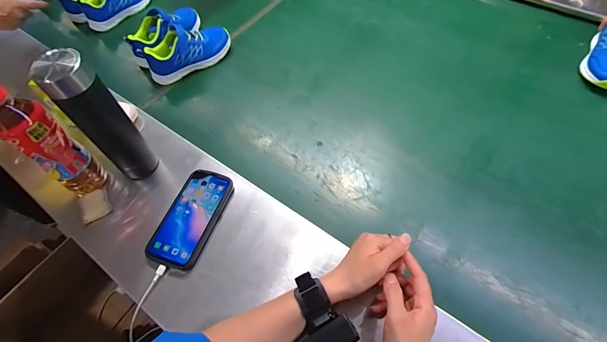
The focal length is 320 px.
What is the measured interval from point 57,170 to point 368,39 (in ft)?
2.185

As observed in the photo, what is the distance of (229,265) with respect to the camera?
0.488m

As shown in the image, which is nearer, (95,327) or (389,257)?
(389,257)

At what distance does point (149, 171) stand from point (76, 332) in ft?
1.998

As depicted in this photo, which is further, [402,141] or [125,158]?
[402,141]

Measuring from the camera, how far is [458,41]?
28.71 inches

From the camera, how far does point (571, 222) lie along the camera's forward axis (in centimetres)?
49.9

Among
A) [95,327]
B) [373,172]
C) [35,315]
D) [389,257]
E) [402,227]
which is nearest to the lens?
[389,257]

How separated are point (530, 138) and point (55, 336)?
3.820 ft

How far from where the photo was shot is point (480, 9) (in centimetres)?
77.6

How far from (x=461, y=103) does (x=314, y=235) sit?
1.287 feet

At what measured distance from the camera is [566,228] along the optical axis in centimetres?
49.4

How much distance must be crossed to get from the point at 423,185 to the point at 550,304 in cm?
23.5

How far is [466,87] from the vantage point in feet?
2.128

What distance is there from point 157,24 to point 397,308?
0.736m

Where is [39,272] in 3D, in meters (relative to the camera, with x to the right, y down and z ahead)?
(-0.600, 0.230, 0.738)

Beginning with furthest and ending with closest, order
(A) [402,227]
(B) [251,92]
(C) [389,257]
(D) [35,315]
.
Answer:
(D) [35,315] > (B) [251,92] > (A) [402,227] > (C) [389,257]

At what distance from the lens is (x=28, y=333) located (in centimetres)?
77.3

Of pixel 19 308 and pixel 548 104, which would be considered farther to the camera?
pixel 19 308

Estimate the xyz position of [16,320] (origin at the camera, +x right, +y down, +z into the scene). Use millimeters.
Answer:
(-652, 338, 737)

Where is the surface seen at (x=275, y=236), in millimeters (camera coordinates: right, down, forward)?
(-44, 102, 506)

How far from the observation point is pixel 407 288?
16.24 inches

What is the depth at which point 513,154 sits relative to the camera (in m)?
0.564
